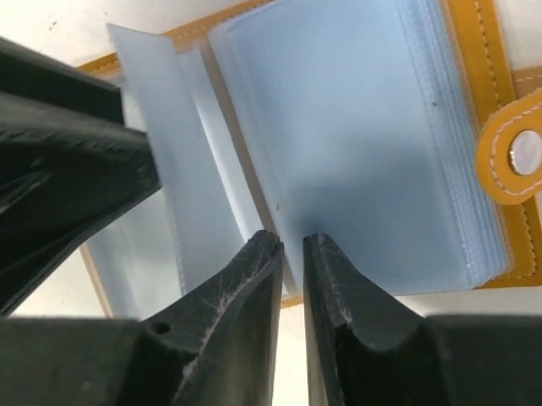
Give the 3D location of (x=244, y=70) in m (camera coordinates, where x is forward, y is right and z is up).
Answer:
(0.145, -0.008, 0.041)

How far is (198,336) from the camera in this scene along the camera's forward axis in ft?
0.232

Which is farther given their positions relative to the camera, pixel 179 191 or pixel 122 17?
pixel 122 17

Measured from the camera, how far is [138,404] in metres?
0.041

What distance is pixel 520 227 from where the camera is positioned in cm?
13.2

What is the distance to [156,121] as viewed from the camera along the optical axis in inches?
5.29

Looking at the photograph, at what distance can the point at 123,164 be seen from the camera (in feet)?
0.370

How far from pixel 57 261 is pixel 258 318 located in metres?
0.048

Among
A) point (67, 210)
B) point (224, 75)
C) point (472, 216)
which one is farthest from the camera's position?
point (224, 75)

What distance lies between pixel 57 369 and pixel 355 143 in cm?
11.5

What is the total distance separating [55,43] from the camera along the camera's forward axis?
18.9 cm

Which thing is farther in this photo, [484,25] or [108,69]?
[108,69]

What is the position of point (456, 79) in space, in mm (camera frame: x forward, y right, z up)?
(122, 49, 33)

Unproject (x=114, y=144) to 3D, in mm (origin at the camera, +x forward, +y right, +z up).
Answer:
(107, -34, 13)

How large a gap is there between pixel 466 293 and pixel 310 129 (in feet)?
0.239

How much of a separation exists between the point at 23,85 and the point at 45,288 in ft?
0.559

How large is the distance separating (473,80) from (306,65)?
46 millimetres

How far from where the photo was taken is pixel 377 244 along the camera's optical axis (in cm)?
14.5

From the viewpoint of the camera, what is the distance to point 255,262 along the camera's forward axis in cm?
11.3

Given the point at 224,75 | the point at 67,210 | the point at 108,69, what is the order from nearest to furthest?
1. the point at 67,210
2. the point at 224,75
3. the point at 108,69

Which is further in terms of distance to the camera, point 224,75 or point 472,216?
point 224,75

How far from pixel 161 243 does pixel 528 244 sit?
0.130 meters

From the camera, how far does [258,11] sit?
137 millimetres
